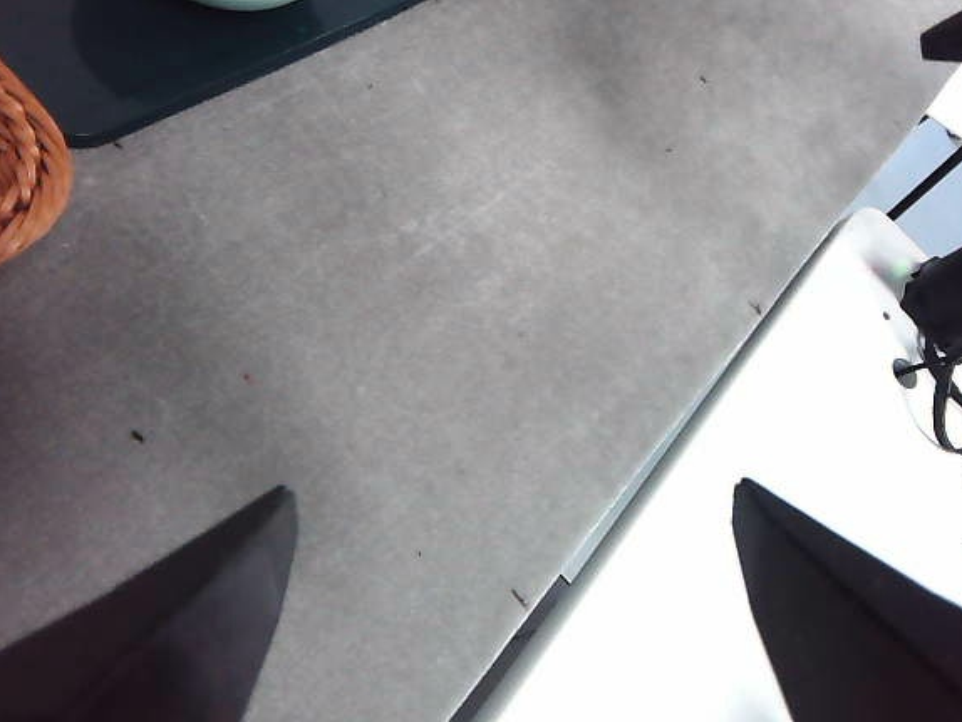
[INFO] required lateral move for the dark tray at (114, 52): Left.
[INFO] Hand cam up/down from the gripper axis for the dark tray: Up.
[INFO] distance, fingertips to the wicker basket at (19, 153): 8.1 inches.
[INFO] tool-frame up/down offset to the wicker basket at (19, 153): Up 1.5 inches.
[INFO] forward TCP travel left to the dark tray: 9.2 inches.
